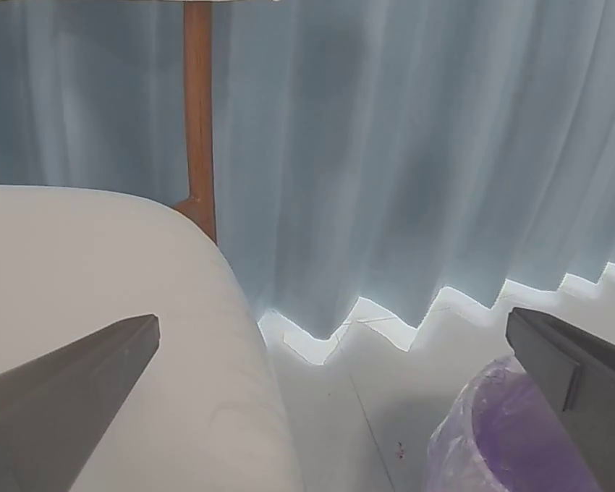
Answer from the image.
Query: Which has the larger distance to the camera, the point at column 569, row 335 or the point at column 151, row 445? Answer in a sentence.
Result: Comparing how far the point at column 569, row 335 and the point at column 151, row 445 are from the camera, the farther is the point at column 151, row 445.
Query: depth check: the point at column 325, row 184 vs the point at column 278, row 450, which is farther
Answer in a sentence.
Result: Ranking the point at column 325, row 184 and the point at column 278, row 450 by depth, the farther comes out as the point at column 325, row 184.
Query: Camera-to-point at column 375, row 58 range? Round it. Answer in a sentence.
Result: The point at column 375, row 58 is at a depth of 17 in.
